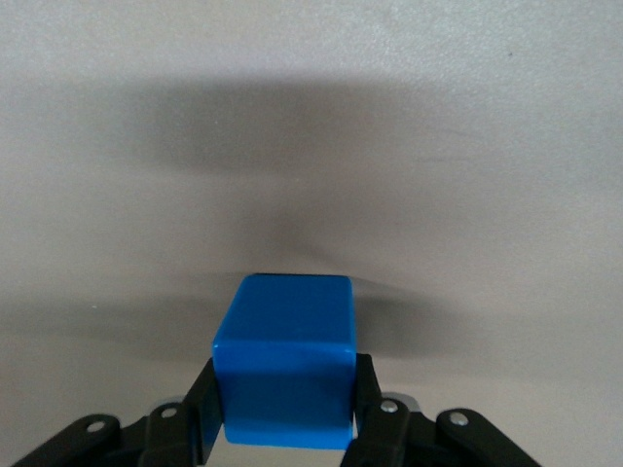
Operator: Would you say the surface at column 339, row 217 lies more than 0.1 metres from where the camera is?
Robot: Yes
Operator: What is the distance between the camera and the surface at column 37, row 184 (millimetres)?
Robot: Depth: 167 millimetres.
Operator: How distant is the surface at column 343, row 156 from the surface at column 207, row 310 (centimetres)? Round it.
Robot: Close to 10 centimetres.
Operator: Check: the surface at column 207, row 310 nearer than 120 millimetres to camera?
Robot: No
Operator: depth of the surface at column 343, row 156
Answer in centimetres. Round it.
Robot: The surface at column 343, row 156 sits about 15 centimetres away.
